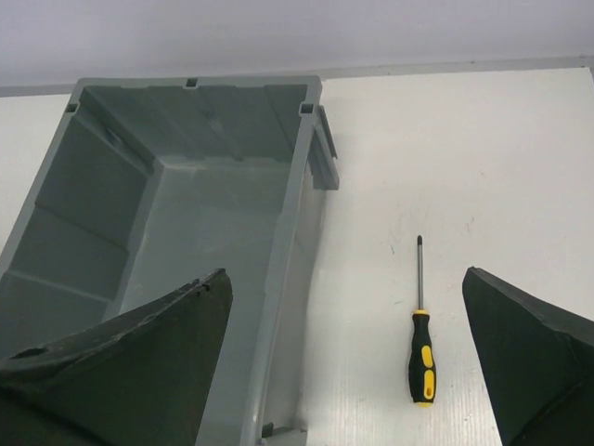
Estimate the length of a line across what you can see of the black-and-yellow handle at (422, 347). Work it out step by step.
Real size ≈ 10.1 cm
Opposite edges: (422, 309), (422, 405)
Apparent size = 405 - 309 = 96 px
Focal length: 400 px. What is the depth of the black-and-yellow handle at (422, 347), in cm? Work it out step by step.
Distance = focal length · real size / apparent size = 400 · 10.1 / 96 = 42.1 cm
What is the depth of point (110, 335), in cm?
8.3
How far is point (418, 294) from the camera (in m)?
0.489
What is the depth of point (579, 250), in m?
0.488
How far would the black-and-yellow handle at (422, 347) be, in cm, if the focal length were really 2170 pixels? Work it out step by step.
Distance = focal length · real size / apparent size = 2170 · 10.1 / 96 = 228.3 cm
